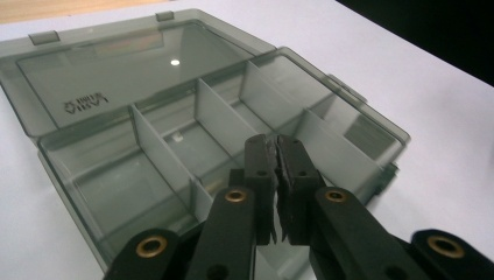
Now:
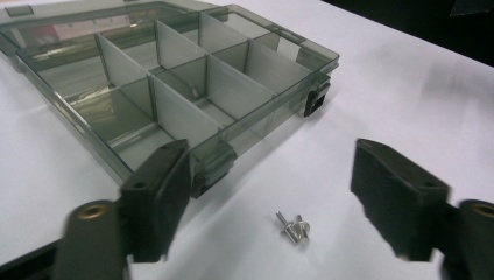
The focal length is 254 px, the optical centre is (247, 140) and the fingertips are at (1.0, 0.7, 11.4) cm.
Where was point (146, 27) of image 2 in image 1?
[185, 82]
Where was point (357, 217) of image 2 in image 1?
out of view
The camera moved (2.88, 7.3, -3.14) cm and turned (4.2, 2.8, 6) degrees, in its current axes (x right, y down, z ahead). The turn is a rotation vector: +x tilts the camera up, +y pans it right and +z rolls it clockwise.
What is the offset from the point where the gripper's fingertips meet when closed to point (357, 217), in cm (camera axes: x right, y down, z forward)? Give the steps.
Same point in image 1: out of view, so can't triangulate
Estimated depth ≈ 15.9 cm
Right of the camera = (x − centre x) × depth / focal length = (357 − 247) × 15.9 / 254 = 6.9 cm
Down from the camera = (y − centre y) × depth / focal length = (217 − 140) × 15.9 / 254 = 4.8 cm
Offset = (right, down, depth) − fingertips = (6.9, 4.8, 15.9) − (1.0, 0.7, 11.4) = (5.9, 4.1, 4.5) cm
Would the fingertips close on that exact spot? no
